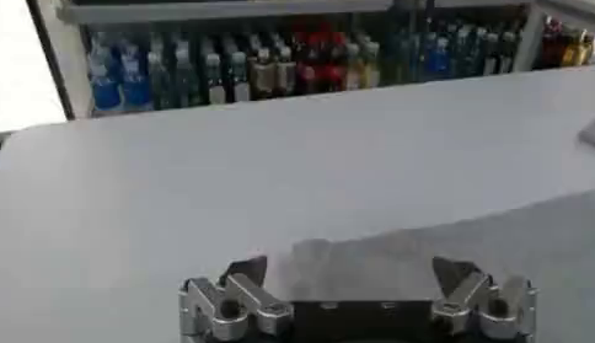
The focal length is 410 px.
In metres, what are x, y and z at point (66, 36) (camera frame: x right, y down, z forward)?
(-0.581, -0.343, 1.059)

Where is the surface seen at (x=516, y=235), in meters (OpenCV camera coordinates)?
(0.161, 0.047, 0.286)

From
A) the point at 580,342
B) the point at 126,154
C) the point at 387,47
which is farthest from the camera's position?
the point at 387,47

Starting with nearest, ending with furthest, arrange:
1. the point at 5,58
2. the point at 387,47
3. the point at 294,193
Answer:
the point at 294,193 < the point at 387,47 < the point at 5,58

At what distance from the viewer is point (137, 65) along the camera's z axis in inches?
43.54

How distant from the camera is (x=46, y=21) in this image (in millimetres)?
922

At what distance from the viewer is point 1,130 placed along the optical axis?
165.5 centimetres

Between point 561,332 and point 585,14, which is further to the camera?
point 585,14

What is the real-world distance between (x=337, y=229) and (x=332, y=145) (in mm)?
113

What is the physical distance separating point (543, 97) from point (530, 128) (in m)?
0.094

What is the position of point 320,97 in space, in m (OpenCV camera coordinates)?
(0.027, -0.085, 0.467)

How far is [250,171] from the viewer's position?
0.349 m

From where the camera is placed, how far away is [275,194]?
0.325 metres

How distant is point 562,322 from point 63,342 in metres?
0.278

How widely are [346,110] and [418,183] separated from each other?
140 millimetres

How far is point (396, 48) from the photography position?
1.253 metres

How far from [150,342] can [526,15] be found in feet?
5.644

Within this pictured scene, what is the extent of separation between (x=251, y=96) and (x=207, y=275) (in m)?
1.030

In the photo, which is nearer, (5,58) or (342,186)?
(342,186)

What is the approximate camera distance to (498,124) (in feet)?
1.384

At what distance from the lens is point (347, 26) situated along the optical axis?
1.365 meters

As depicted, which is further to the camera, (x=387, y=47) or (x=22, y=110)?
(x=22, y=110)

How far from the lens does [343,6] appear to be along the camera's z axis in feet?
3.743
